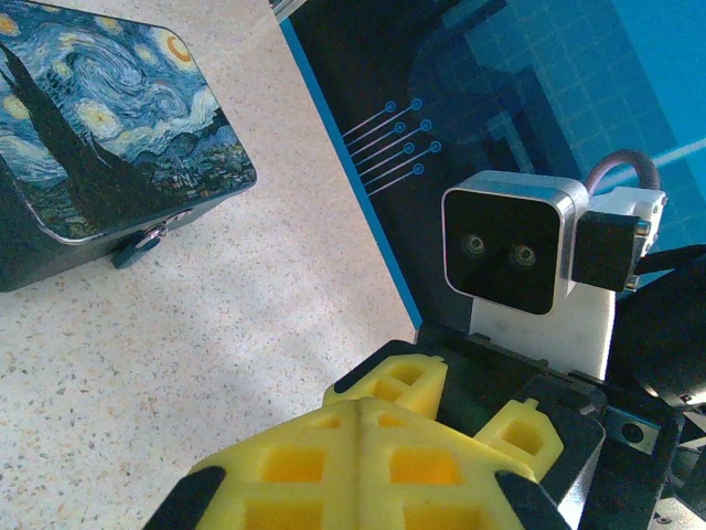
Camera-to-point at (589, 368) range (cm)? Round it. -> 15 cm
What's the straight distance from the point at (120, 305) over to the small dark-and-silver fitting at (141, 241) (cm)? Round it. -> 5 cm
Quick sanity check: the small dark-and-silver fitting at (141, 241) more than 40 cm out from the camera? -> nope
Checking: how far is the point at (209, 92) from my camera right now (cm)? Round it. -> 32 cm
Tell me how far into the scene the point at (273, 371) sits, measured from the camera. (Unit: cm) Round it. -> 38 cm
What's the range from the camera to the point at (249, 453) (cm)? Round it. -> 7 cm
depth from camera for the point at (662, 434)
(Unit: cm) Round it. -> 13 cm
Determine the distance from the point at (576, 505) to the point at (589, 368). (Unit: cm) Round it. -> 5 cm
